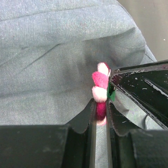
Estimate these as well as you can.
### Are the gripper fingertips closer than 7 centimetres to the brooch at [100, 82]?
yep

